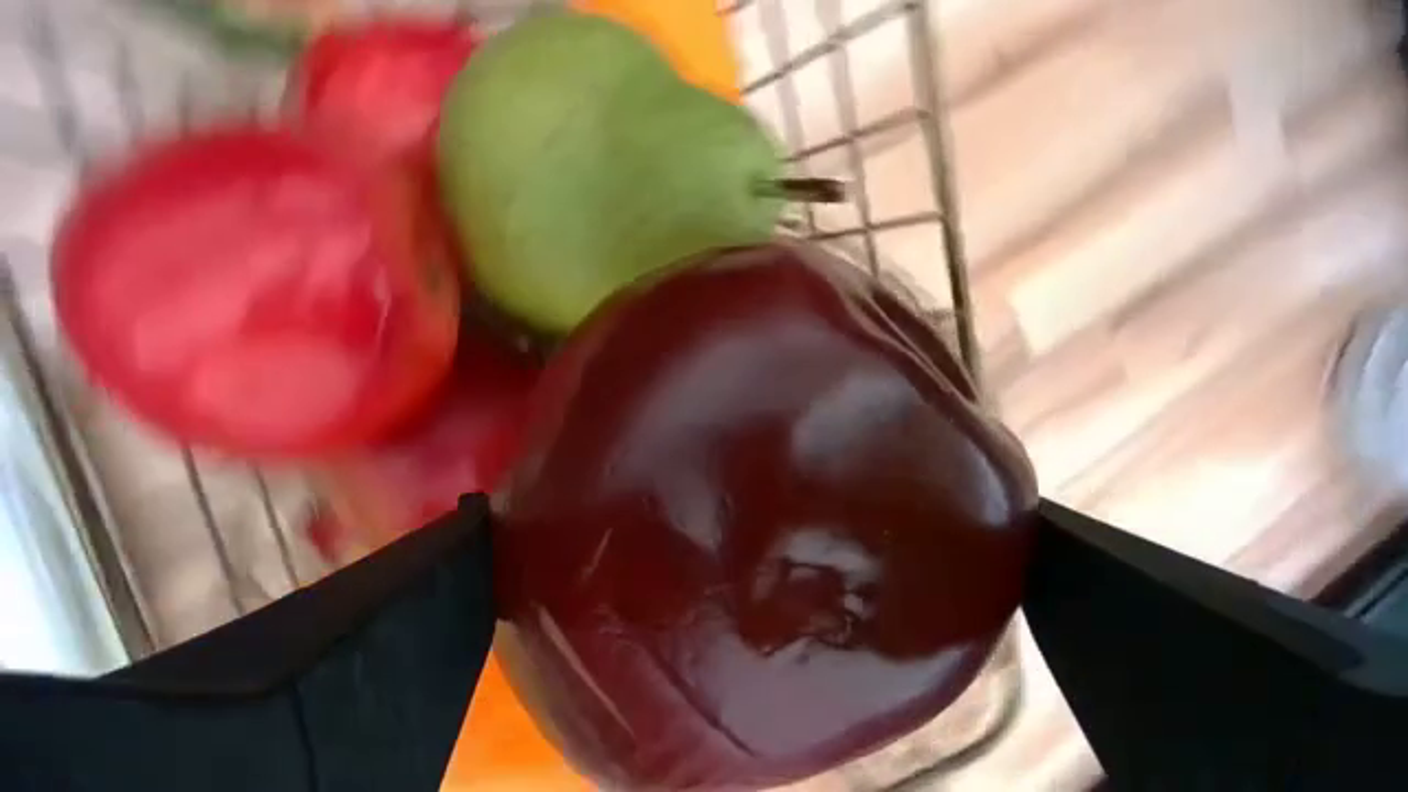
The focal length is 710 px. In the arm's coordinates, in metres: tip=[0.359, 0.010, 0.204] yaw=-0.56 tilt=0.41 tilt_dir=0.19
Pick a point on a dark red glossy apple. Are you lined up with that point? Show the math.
Dark red glossy apple: at (757, 540)
Going straight down, the gripper lands at: (770, 519)
Offset right in the picture ≈ -0.013 m
Offset up in the picture ≈ 0.005 m (measured in the arm's xy plane; from this camera angle, the point appears below the landing spot)
Picture right, in the arm's axes = (cos(yaw), sin(yaw)) = (cos(-0.56), sin(-0.56)) = (0.847, -0.531)
Picture up, in the arm's axes = (-sin(yaw), cos(yaw)) = (0.531, 0.847)
Move = offset right * picture right + offset up * picture up = -0.013 * (0.847, -0.531) + 0.005 * (0.531, 0.847) = (-0.008, 0.011) m
Target = tip + move = (0.359, 0.010) + (-0.008, 0.011) = (0.351, 0.021) m
Distance to move = sqrt((-0.008)^2 + 0.011^2) = 0.014 m
Lined up (within 0.02 m)? 0.014 < 0.02, so yes
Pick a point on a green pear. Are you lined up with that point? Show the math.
Green pear: at (586, 163)
Going straight down, the gripper lands at: (770, 519)
Offset right in the picture ≈ -0.018 m
Offset up in the picture ≈ 0.067 m
Picture right, in the arm's axes = (cos(yaw), sin(yaw)) = (cos(-0.56), sin(-0.56)) = (0.847, -0.531)
Picture up, in the arm's axes = (-sin(yaw), cos(yaw)) = (0.531, 0.847)
Move = offset right * picture right + offset up * picture up = -0.018 * (0.847, -0.531) + 0.067 * (0.531, 0.847) = (0.020, 0.066) m
Target = tip + move = (0.359, 0.010) + (0.020, 0.066) = (0.379, 0.076) m
Distance to move = sqrt(0.020^2 + 0.066^2) = 0.069 m
Lined up (within 0.02 m)? 0.069 >= 0.02, so no
